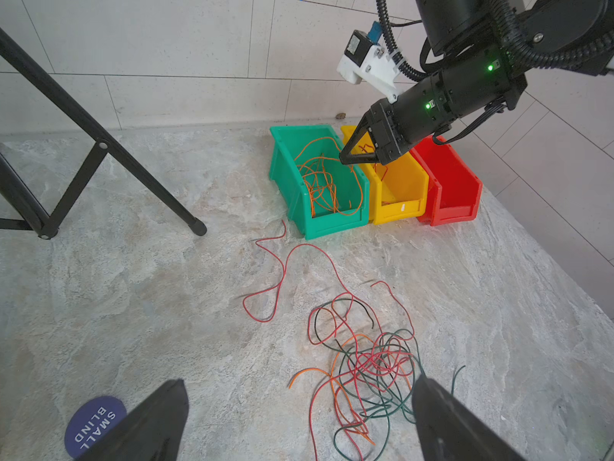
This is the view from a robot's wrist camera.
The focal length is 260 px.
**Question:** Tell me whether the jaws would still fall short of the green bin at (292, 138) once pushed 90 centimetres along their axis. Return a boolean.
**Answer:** False

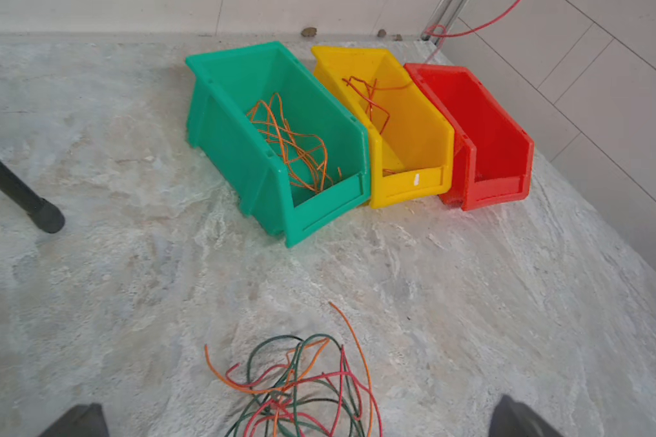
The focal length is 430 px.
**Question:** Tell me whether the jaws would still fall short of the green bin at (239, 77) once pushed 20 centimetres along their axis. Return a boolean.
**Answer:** True

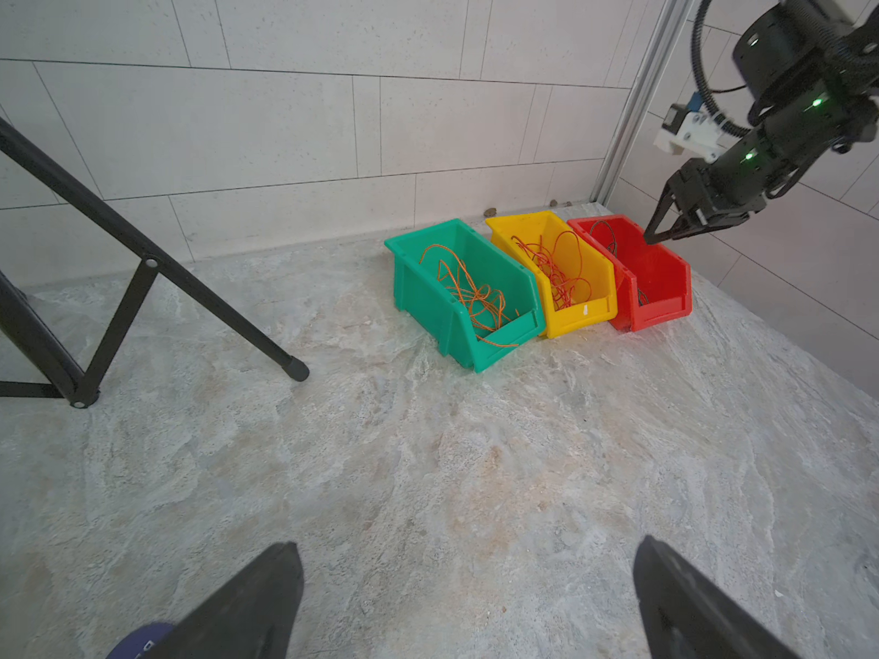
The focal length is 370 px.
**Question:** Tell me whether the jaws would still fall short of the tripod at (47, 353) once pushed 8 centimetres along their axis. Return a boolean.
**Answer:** True

